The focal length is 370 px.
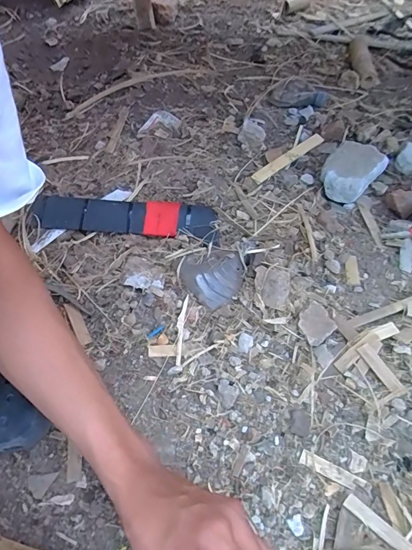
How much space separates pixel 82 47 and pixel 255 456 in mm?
1086

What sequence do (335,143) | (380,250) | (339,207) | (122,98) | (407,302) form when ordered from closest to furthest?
(407,302), (380,250), (339,207), (335,143), (122,98)

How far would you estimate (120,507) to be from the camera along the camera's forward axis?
0.310 m

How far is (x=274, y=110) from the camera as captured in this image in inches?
31.35

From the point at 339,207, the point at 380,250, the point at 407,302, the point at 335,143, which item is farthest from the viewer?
the point at 335,143

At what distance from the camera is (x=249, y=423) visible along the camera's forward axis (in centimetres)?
40.9

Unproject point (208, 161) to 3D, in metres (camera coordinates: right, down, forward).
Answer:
(0.005, -0.215, 0.707)

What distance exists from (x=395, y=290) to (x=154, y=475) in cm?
38.8

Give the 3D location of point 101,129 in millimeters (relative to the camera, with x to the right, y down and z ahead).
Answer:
(-217, -301, 773)

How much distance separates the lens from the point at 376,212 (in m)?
0.618

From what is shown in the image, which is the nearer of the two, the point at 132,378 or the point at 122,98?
the point at 132,378

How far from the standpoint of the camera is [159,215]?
566 millimetres

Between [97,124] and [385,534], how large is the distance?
31.88 inches

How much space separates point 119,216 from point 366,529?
19.29 inches

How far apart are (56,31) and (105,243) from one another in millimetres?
853

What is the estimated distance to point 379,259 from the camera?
55.3cm

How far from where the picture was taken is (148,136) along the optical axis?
29.96 inches

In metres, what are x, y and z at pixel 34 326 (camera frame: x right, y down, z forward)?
(-0.160, 0.048, 0.346)

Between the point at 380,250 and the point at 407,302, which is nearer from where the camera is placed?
the point at 407,302

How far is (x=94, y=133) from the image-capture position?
2.515 ft

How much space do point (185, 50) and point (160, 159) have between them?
0.441 metres

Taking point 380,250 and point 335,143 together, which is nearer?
point 380,250

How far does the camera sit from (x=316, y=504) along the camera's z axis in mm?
365
